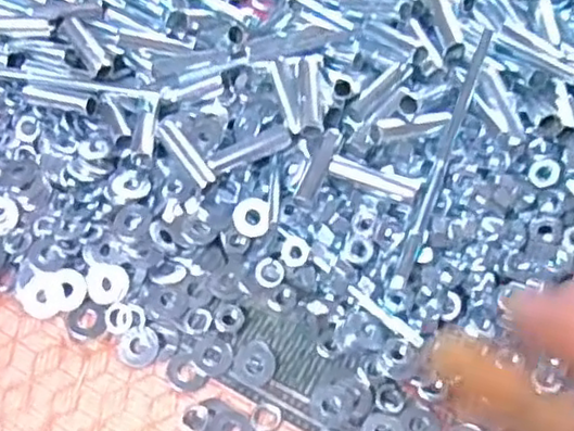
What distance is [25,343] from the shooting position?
332mm

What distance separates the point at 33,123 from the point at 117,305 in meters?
0.122

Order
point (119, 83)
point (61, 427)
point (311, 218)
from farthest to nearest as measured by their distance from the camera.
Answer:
point (119, 83), point (311, 218), point (61, 427)

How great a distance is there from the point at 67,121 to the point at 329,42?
0.499ft

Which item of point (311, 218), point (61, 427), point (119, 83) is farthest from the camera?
point (119, 83)

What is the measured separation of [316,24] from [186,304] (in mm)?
178

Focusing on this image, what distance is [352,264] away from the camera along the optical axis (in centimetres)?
34.2

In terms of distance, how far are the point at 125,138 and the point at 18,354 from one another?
0.120 m

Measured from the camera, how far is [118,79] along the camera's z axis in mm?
400

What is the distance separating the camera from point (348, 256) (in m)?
0.344

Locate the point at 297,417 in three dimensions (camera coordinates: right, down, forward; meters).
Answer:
(0.004, 0.089, 0.321)

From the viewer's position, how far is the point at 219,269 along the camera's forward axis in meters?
0.355

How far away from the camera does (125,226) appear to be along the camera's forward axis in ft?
1.168

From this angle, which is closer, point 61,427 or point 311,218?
point 61,427

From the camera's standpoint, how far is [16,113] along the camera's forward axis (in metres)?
0.396

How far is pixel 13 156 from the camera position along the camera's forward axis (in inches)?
14.94

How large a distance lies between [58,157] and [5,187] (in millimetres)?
31

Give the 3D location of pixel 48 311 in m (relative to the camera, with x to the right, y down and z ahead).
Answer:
(-0.114, 0.045, 0.339)

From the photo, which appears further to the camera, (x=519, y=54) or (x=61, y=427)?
(x=519, y=54)

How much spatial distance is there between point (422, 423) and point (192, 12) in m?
0.260

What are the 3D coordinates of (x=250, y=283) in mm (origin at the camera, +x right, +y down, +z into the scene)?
(-19, 33, 352)

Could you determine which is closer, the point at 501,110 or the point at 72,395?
the point at 72,395

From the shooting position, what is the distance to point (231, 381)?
0.329m
